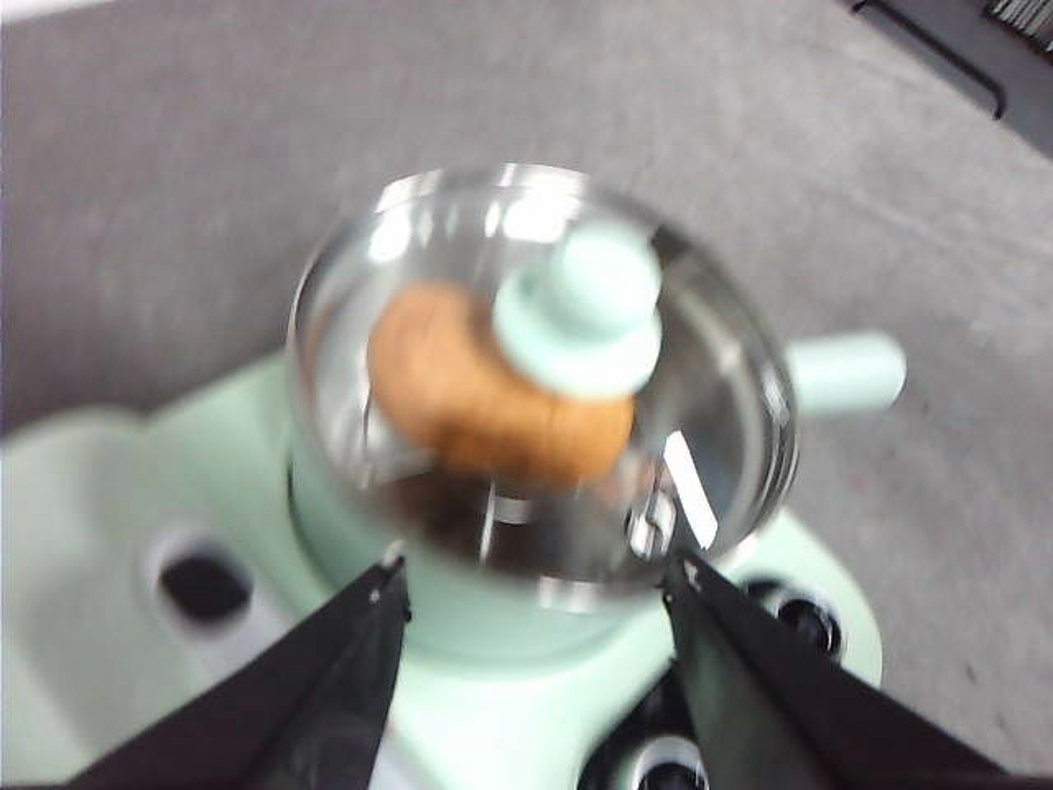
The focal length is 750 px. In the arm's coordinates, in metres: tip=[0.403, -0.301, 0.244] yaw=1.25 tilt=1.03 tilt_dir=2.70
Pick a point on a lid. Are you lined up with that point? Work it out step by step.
Lid: pixel (543, 371)
Spot straight below the gripper: (445, 774)
Offset right in the picture ≈ 0.008 m
Offset up in the picture ≈ 0.075 m
Picture right, in the arm's axes = (cos(yaw), sin(yaw)) = (cos(1.25), sin(1.25)) = (0.315, 0.949)
Picture up, in the arm's axes = (-sin(yaw), cos(yaw)) = (-0.949, 0.315)
Move = offset right × picture right + offset up × picture up = 0.008 × (0.315, 0.949) + 0.075 × (-0.949, 0.315) = (-0.069, 0.031) m
Target = tip + move = (0.403, -0.301) + (-0.069, 0.031) = (0.334, -0.270) m
Length of the move = √((-0.069)² + 0.031²) = 0.076 m
Lined up (within 0.02 m)? 0.076 ≥ 0.02, so no
